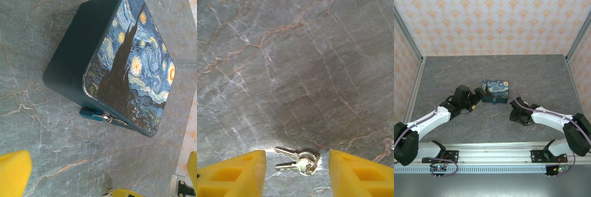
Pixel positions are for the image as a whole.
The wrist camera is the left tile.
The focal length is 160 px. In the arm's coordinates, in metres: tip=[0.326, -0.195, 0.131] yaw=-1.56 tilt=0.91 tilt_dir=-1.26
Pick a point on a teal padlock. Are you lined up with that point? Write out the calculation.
Teal padlock: at (92, 114)
Going straight down, the gripper lands at: (21, 117)
Gap right in the image ≈ 0.079 m
Gap up in the image ≈ -0.011 m
Image right, in the arm's axes = (cos(yaw), sin(yaw)) = (cos(-1.56), sin(-1.56)) = (0.011, -1.000)
Image up, in the arm's axes = (-sin(yaw), cos(yaw)) = (1.000, 0.011)
Move = gap right × image right + gap up × image up = 0.079 × (0.011, -1.000) + (-0.011) × (1.000, 0.011) = (-0.010, -0.079) m
Target = tip + move = (0.326, -0.195) + (-0.010, -0.079) = (0.316, -0.274) m
Length of the move = √((-0.010)² + (-0.079)²) = 0.080 m
Lined up (within 0.02 m)? 0.080 ≥ 0.02, so no
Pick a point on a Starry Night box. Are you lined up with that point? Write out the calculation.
Starry Night box: at (133, 65)
Going straight down, the gripper lands at: (21, 117)
Gap right in the image ≈ 0.097 m
Gap up in the image ≈ 0.052 m
Image right, in the arm's axes = (cos(yaw), sin(yaw)) = (cos(-1.56), sin(-1.56)) = (0.011, -1.000)
Image up, in the arm's axes = (-sin(yaw), cos(yaw)) = (1.000, 0.011)
Move = gap right × image right + gap up × image up = 0.097 × (0.011, -1.000) + 0.052 × (1.000, 0.011) = (0.053, -0.096) m
Target = tip + move = (0.326, -0.195) + (0.053, -0.096) = (0.379, -0.291) m
Length of the move = √(0.053² + (-0.096)²) = 0.110 m
Lined up (within 0.02 m)? 0.110 ≥ 0.02, so no
